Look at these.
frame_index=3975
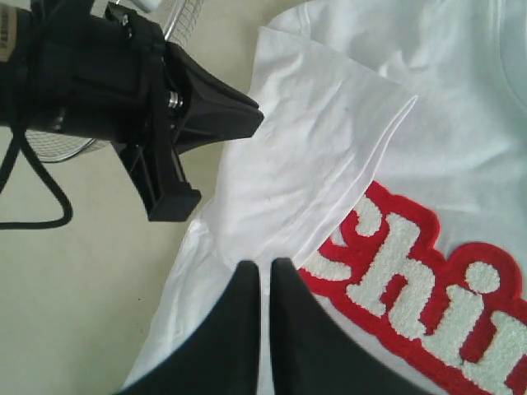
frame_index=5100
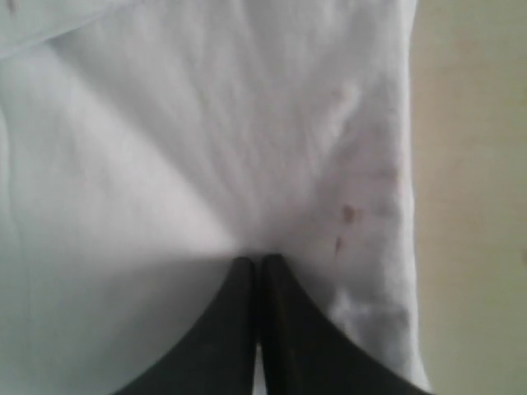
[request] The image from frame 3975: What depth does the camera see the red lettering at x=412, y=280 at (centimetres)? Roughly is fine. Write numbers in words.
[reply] Twenty-five centimetres.
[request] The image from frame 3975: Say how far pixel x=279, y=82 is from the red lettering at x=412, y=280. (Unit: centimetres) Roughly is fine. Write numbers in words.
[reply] Seventeen centimetres.
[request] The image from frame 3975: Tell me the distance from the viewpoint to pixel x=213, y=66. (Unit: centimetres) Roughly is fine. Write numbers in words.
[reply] Thirty-eight centimetres.
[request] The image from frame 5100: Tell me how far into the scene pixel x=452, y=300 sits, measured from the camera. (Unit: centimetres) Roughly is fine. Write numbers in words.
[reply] Eleven centimetres.
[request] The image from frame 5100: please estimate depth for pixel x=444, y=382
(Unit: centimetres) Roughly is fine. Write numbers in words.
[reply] Twelve centimetres.
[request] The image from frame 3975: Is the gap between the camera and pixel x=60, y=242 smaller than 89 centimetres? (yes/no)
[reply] Yes.
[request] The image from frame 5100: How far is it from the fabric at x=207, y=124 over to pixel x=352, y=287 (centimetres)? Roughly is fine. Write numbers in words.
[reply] Six centimetres.
